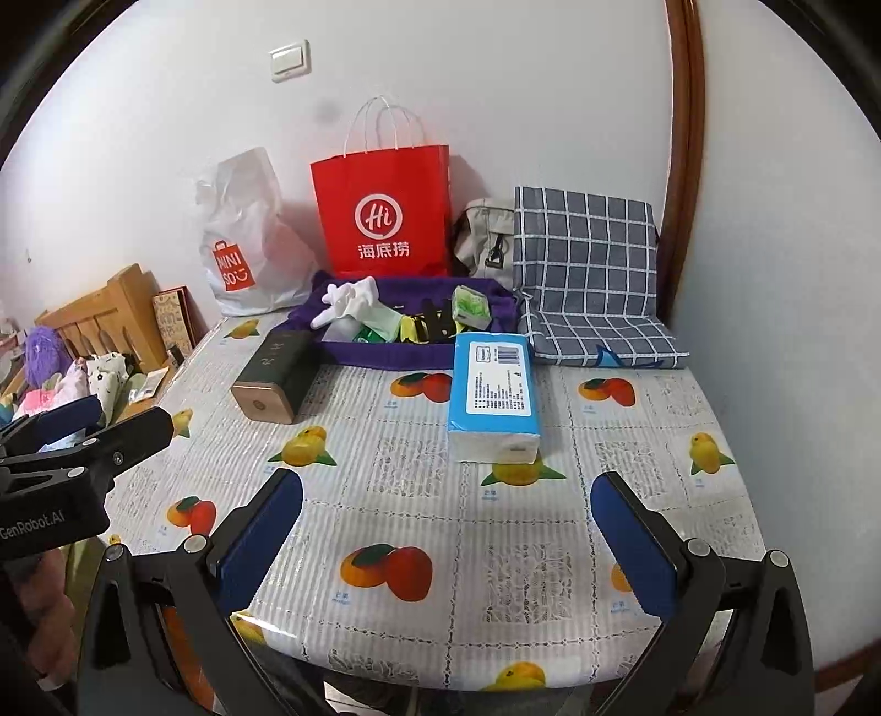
If the grey checked cushion at 585,252 were set centered on the blue tissue pack, would some of the blue tissue pack still show around it when seen from above?
a) no b) yes
Answer:
a) no
If you wanted to hide one of these under the other, which would go on top, the grey checked cushion at 585,252 or the blue tissue pack?
a) the grey checked cushion b) the blue tissue pack
Answer:
a) the grey checked cushion
If this photo were flipped top to bottom, which half would the white plastic bag at 258,264 appear in, left or right?
a) left b) right
Answer:
a) left
Hit the white plastic bag at 258,264 sideways toward the nearest side edge of the frame. Which way is that, left or right?
a) left b) right
Answer:
a) left
